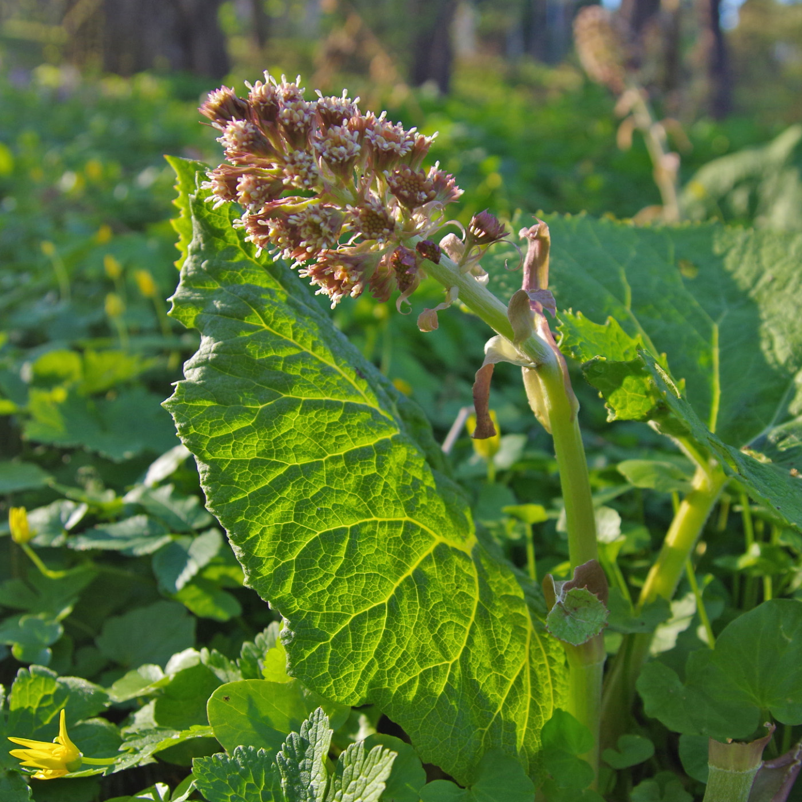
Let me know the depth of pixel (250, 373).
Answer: The depth is 29.1 cm.
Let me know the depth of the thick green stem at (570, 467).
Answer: The depth is 29.9 cm.
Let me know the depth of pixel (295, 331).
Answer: The depth is 29.8 cm.
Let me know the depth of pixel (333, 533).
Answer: The depth is 29.1 cm.
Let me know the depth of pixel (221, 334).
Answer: The depth is 29.1 cm.
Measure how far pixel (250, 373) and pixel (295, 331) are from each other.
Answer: My estimate is 1.7 cm.
